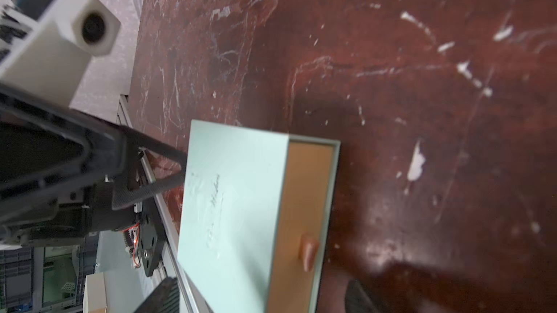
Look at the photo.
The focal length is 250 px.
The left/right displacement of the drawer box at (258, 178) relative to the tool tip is 0.1 cm to the left.
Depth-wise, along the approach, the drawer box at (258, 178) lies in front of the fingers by 2.7 cm.
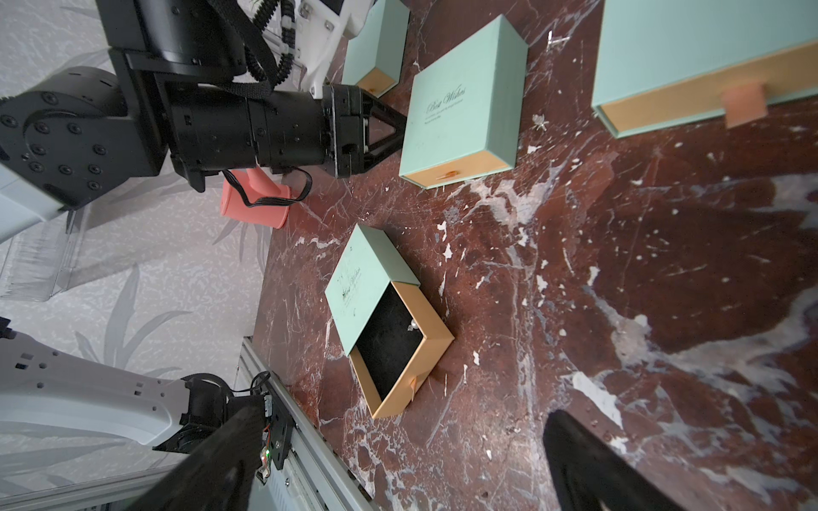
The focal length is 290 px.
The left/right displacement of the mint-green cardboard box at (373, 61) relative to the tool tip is 3.4 cm to the left.
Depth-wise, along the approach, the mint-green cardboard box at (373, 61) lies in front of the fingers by 32.9 cm.
